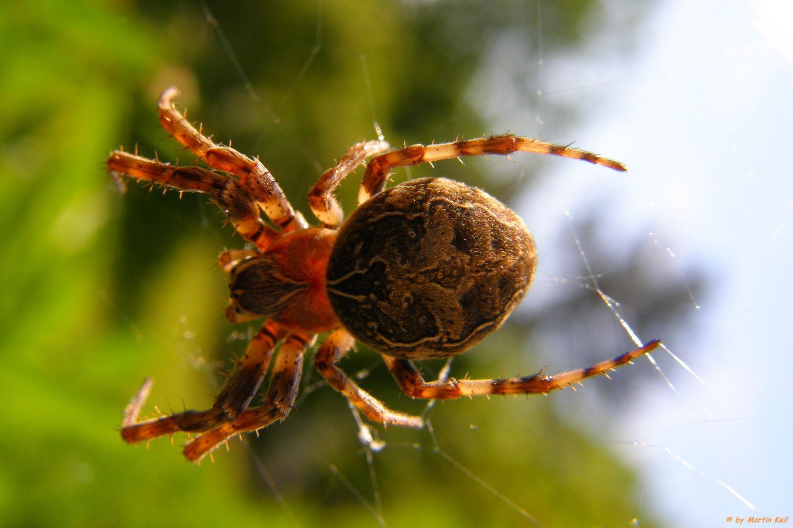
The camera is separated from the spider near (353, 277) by 2.2 centimetres.
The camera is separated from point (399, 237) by 2.0 centimetres.
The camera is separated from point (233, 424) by 2.5 centimetres.
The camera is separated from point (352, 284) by 2.2 centimetres.
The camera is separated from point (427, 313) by 2.0 centimetres.
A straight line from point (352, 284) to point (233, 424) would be 1.0 centimetres long.
